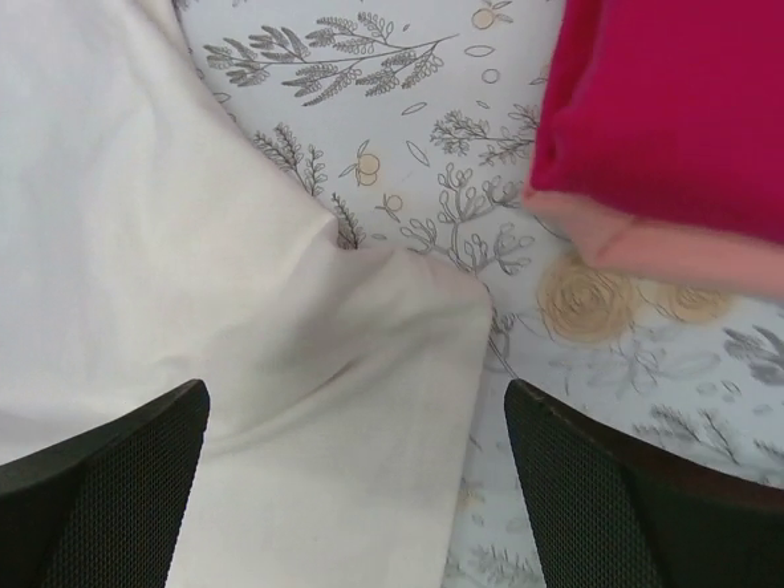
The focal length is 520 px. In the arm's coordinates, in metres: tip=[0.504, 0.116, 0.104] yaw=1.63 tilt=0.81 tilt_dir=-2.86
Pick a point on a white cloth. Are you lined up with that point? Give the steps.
White cloth: at (128, 255)
Going straight down, the gripper lands at: (402, 351)
Gap right in the picture ≈ -0.137 m
Gap up in the picture ≈ 0.043 m
Picture right, in the arm's axes = (cos(yaw), sin(yaw)) = (cos(1.63), sin(1.63)) = (-0.059, 0.998)
Picture up, in the arm's axes = (-sin(yaw), cos(yaw)) = (-0.998, -0.059)
Move = gap right × picture right + gap up × picture up = -0.137 × (-0.059, 0.998) + 0.043 × (-0.998, -0.059) = (-0.035, -0.139) m
Goal = tip + move = (0.504, 0.116) + (-0.035, -0.139) = (0.469, -0.023) m
Distance to move = √((-0.035)² + (-0.139)²) = 0.143 m
Lined up (within 0.02 m)? 0.143 ≥ 0.02, so no
